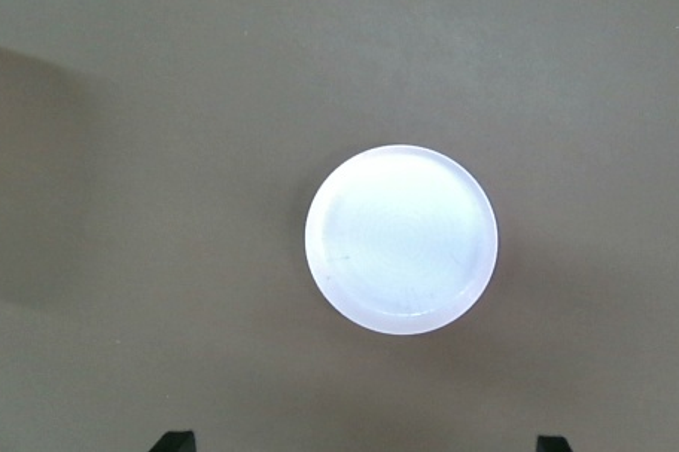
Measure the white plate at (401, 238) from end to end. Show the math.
Physical size ≈ 18.4 cm
Edges: (305, 240), (496, 240)
Size in the image = 496 - 305 = 191 px
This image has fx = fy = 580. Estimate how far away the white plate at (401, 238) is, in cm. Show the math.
Depth = focal length · physical size / size in the image = 580 · 18.4 / 191 = 55.9 cm
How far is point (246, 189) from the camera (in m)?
0.573
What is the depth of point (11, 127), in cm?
58.2
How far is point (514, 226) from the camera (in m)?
0.559
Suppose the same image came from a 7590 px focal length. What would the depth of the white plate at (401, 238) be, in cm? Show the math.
Depth = focal length · physical size / size in the image = 7590 · 18.4 / 191 = 731.2 cm
